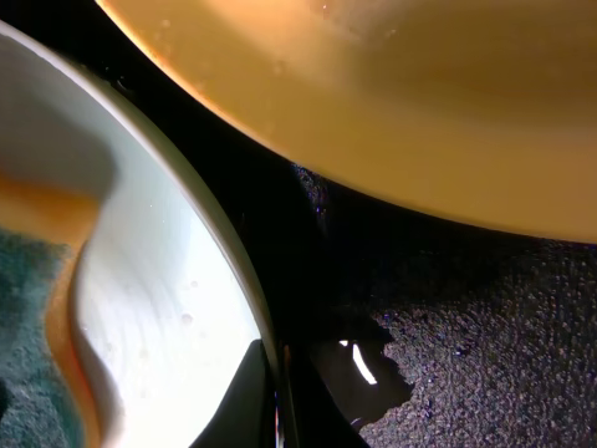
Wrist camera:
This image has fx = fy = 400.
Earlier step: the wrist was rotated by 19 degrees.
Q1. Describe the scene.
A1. A close-up view shows a white, curved dish on the left holding something dark green with an orange edge. A smooth yellow-orange rounded object fills the top right. Between and below them is a dark, wet-looking textured surface, with dark gripper tips at the bottom edge.

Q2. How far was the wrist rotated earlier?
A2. 19 degrees

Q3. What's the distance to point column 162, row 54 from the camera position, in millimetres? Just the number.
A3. 69

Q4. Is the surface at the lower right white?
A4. No, it is dark and textured.

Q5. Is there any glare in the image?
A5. Yes, there is a bright reflection on the dark wet surface near the bottom.

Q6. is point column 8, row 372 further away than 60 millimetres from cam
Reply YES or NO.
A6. YES.

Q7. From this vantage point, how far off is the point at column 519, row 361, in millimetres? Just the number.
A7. 96

